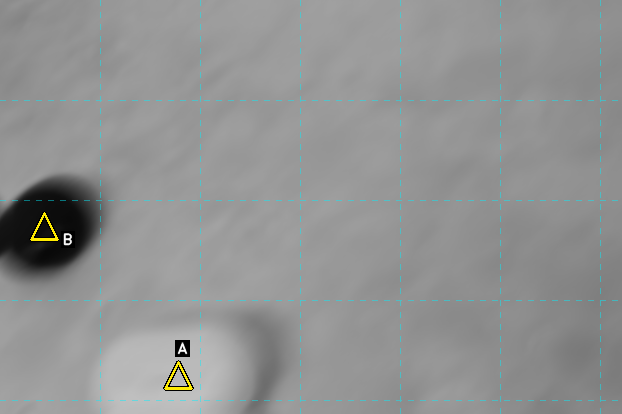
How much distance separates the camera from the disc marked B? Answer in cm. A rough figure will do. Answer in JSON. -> {"value_cm": 33}
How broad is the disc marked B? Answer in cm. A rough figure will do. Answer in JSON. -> {"value_cm": 5}
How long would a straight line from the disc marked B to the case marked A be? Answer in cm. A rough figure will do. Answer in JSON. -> {"value_cm": 12}
